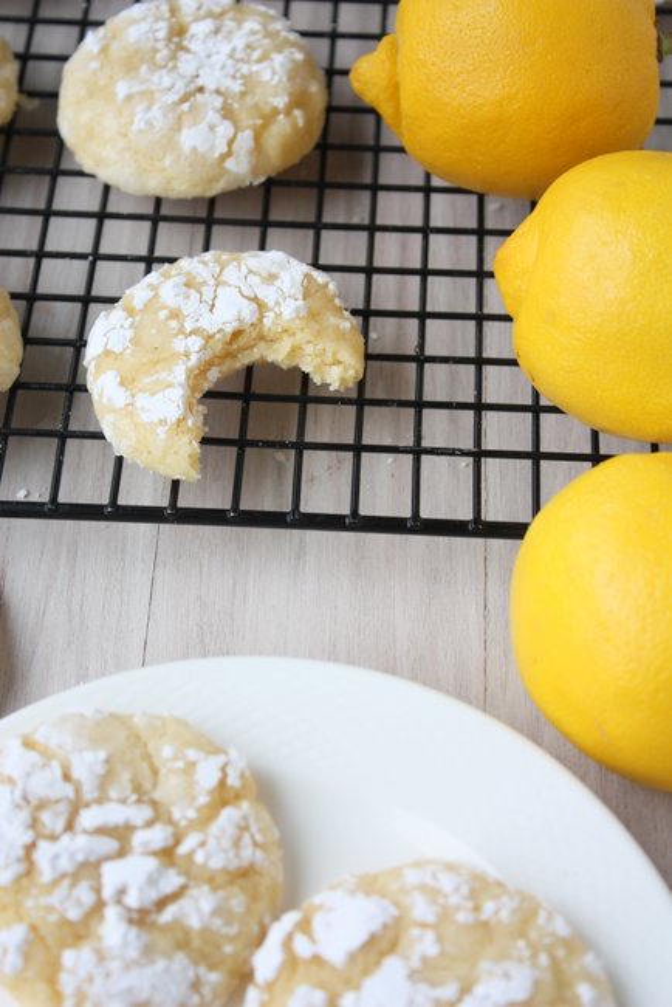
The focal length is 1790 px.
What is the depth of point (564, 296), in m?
0.358
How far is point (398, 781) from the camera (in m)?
0.352
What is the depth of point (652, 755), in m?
0.337
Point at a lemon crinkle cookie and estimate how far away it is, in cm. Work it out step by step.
Location: (209, 347)
Edge pixels: (95, 403), (333, 288)
Apparent span = sqrt((333 - 95)^2 + (403 - 288)^2) = 264 px
True span ≈ 5.6 cm
Depth = focal length * true span / apparent span = 1790 * 5.6 / 264 = 38.0 cm
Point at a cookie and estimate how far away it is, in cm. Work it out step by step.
Location: (425, 945)
Edge pixels: (264, 945), (595, 958)
Apparent span = sqrt((595 - 264)^2 + (958 - 945)^2) = 331 px
True span ≈ 6.0 cm
Depth = focal length * true span / apparent span = 1790 * 6.0 / 331 = 32.4 cm
